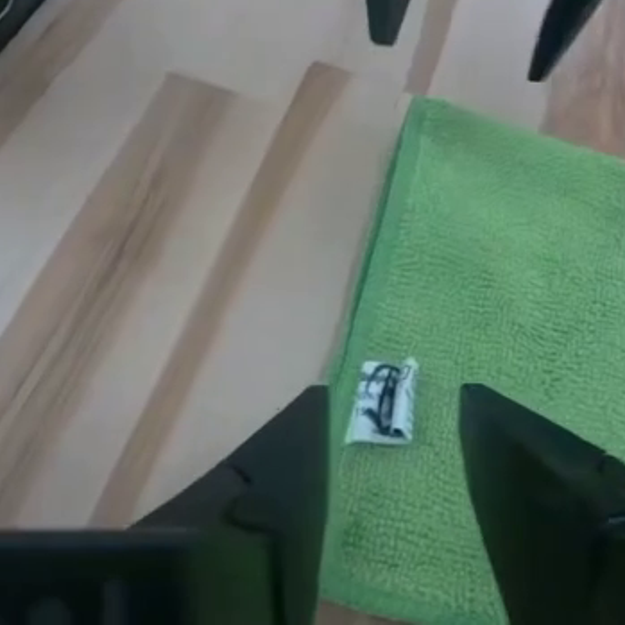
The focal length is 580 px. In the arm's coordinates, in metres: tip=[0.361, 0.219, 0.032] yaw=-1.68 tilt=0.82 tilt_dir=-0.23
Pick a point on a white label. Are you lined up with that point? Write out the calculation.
White label: at (384, 405)
Going straight down, the gripper lands at: (350, 457)
Offset right in the picture ~ 0.009 m
Offset up in the picture ~ 0.014 m
Picture right, in the arm's axes = (cos(yaw), sin(yaw)) = (cos(-1.68), sin(-1.68)) = (-0.109, -0.994)
Picture up, in the arm's axes = (-sin(yaw), cos(yaw)) = (0.994, -0.109)
Move = offset right * picture right + offset up * picture up = 0.009 * (-0.109, -0.994) + 0.014 * (0.994, -0.109) = (0.013, -0.010) m
Target = tip + move = (0.361, 0.219) + (0.013, -0.010) = (0.374, 0.209) m
Length of the move = sqrt(0.013**2 + (-0.010)**2) = 0.016 m
Lined up (within 0.02 m)? 0.016 < 0.02, so yes
